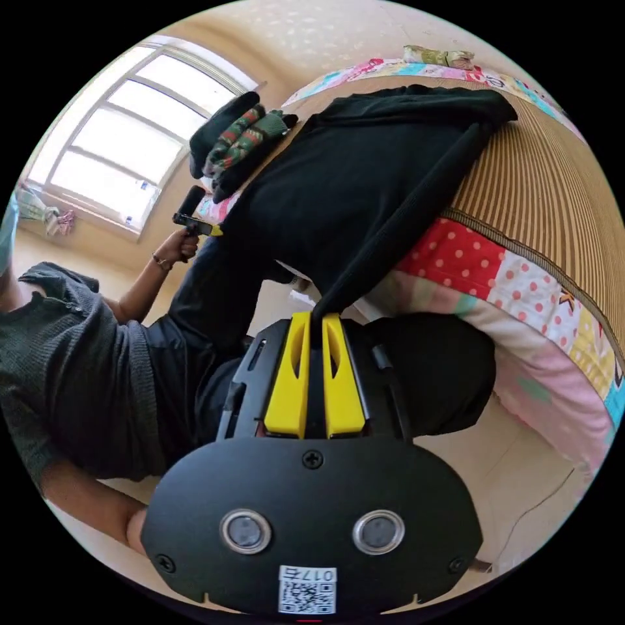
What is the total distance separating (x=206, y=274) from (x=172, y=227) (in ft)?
4.863

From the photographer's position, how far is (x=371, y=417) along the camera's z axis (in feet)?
0.200

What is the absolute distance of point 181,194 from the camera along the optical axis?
119.6cm

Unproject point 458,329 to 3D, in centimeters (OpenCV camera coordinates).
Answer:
(17.3, 1.1, 18.0)

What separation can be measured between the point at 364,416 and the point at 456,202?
0.259 meters

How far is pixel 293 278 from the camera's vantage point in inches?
42.30

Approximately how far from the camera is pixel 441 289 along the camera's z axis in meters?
0.190

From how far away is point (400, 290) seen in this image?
237 millimetres

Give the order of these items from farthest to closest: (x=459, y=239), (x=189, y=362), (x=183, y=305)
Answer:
(x=183, y=305) > (x=189, y=362) > (x=459, y=239)

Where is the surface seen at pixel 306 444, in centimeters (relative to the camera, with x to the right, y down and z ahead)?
(-0.2, 3.8, 4.8)

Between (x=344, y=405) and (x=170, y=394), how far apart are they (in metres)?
0.386

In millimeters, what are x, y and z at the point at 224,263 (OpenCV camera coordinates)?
(-299, -188, 557)

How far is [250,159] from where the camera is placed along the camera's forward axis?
0.478 metres

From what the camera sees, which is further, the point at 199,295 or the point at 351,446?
the point at 199,295

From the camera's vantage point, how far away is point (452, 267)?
6.84 inches

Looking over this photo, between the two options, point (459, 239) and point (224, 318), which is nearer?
point (459, 239)

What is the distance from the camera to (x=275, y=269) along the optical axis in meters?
0.865

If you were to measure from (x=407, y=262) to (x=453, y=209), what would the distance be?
0.094 metres

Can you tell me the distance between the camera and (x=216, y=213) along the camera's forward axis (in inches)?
26.73

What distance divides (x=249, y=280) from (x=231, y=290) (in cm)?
9.8

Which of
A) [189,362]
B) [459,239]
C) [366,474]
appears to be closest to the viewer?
[366,474]

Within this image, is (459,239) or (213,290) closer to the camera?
(459,239)

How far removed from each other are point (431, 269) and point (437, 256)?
0.73 inches
